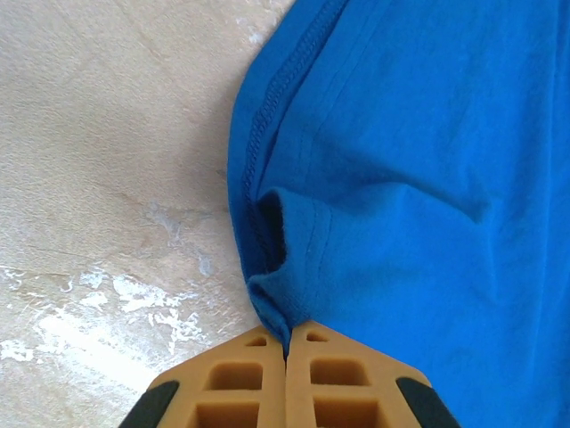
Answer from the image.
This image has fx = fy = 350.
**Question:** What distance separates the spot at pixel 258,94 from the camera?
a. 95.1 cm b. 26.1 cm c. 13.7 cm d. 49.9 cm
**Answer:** c

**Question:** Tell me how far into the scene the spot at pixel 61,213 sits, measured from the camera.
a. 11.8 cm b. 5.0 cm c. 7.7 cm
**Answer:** a

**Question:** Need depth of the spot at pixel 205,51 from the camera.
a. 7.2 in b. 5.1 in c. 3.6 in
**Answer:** b

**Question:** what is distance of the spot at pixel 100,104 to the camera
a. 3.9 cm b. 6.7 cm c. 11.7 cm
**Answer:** c

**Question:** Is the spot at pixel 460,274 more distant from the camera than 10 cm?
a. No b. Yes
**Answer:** b

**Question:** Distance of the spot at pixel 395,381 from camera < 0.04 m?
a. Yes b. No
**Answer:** b

